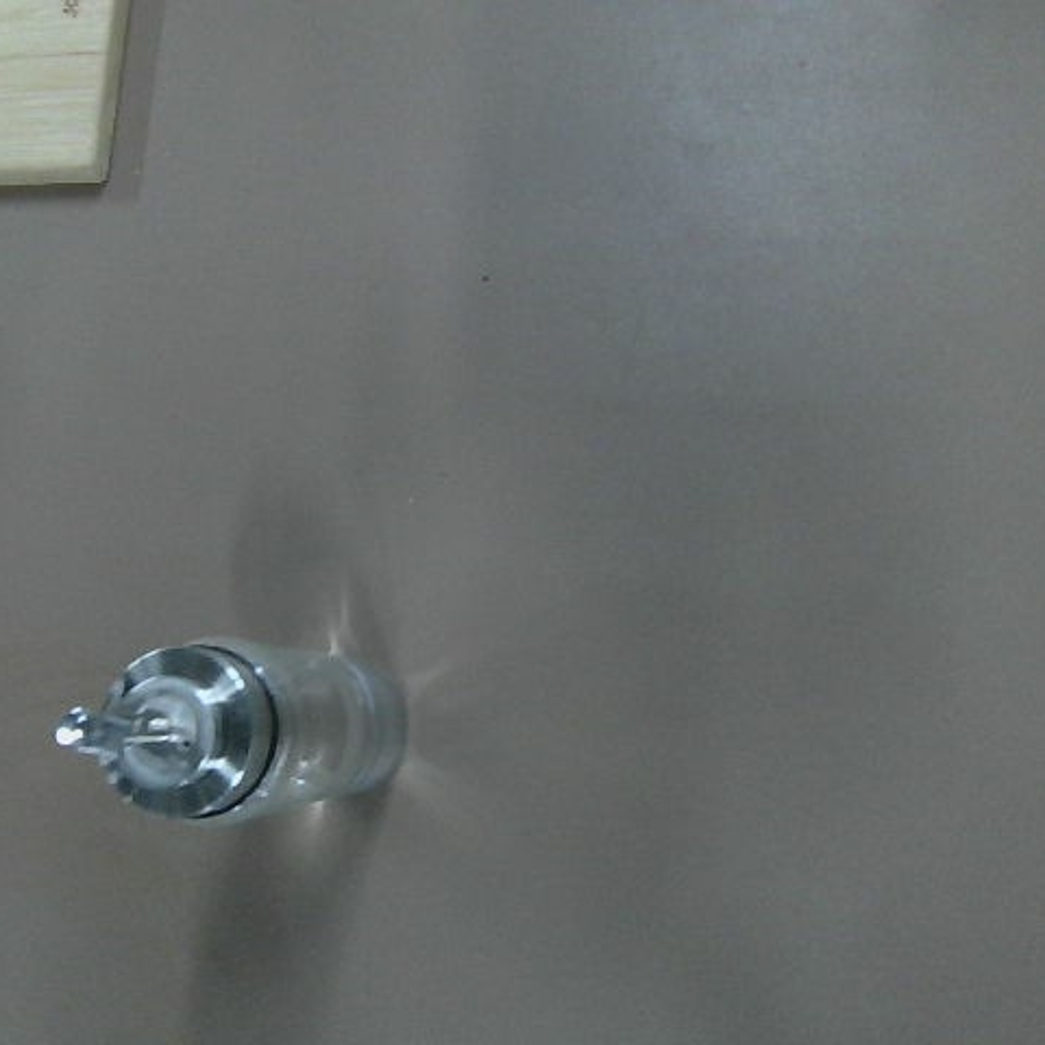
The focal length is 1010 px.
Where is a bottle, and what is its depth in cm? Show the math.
Position in the image: (229, 730)
Edge pixels: (229, 638), (229, 821)
Size in pixels = 821 − 638 = 183 px
Physical size ≈ 5.6 cm
Depth = focal length × physical size / size in pixels = 1010 × 5.6 / 183 = 30.9 cm
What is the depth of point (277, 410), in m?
0.49
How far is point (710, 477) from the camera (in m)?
0.44
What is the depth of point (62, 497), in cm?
50.4
